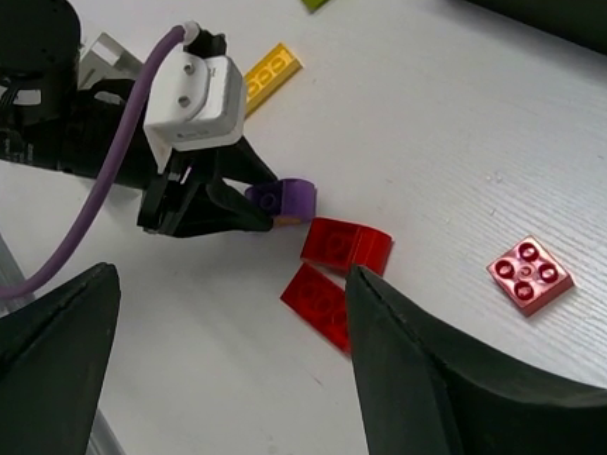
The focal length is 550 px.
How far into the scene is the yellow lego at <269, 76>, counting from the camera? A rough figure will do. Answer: 49 cm.
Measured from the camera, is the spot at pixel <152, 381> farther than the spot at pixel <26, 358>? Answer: Yes.
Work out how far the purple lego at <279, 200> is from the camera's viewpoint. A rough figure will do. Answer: 42 cm.
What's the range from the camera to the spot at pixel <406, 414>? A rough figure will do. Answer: 10 cm.
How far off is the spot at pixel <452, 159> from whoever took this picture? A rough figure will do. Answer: 39 cm.
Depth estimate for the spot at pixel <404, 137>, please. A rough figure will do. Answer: 41 cm.
